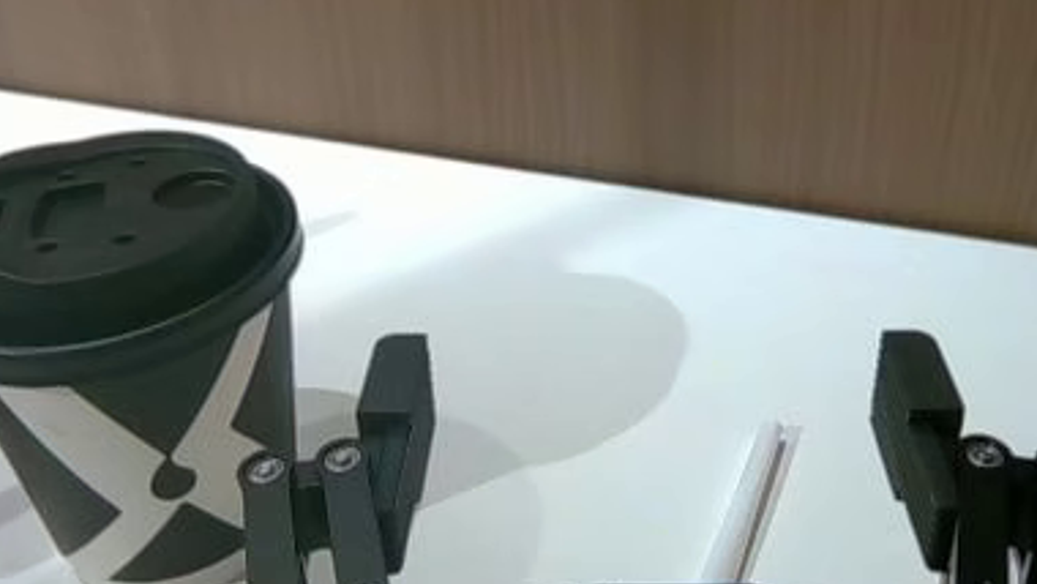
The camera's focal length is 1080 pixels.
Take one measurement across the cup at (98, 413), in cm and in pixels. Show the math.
Real span ≈ 11.6 cm
Edge pixels: (91, 581), (111, 136)
Apparent span = √((111 − 91)² + (581 − 136)²) = 445 px
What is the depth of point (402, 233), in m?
0.444
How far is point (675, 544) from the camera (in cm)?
29.8
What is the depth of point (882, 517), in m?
0.305
